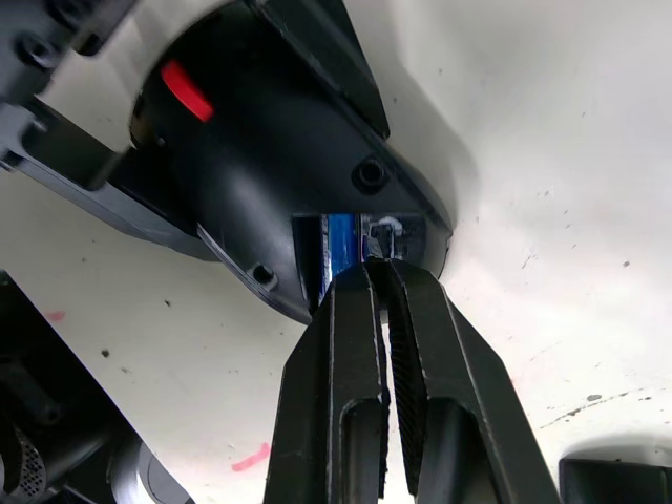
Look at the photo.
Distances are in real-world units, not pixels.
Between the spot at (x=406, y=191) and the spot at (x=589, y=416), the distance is 10.4 cm.
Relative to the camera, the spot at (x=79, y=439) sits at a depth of 29.0 cm.
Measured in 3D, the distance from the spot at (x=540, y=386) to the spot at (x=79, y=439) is 30.8 cm.
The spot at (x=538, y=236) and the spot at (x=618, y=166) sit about 2.9 cm from each other.
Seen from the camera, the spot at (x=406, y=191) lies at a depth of 10.5 cm.
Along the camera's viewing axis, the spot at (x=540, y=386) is 13.7 cm out.
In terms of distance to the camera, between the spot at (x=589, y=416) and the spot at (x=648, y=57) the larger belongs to the spot at (x=589, y=416).
